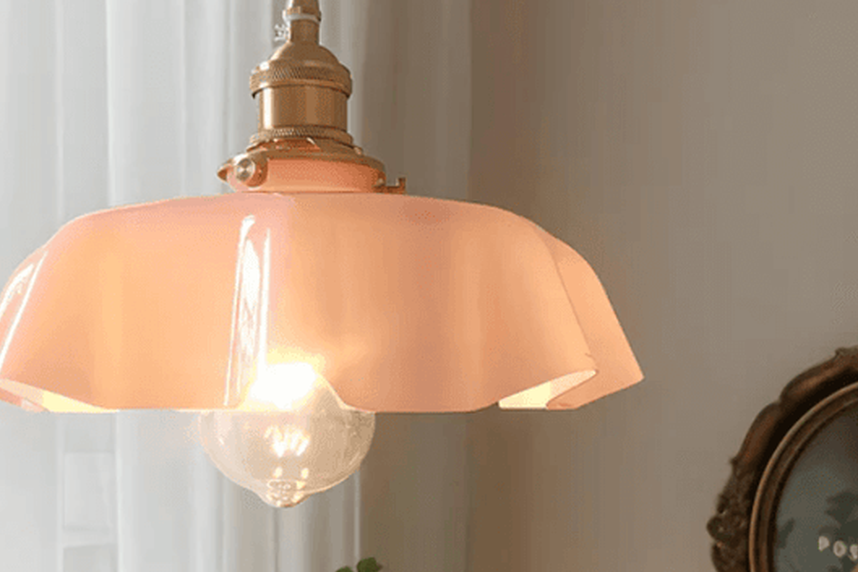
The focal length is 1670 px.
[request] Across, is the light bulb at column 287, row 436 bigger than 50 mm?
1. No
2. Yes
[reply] 2
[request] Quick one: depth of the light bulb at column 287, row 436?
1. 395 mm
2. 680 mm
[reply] 2
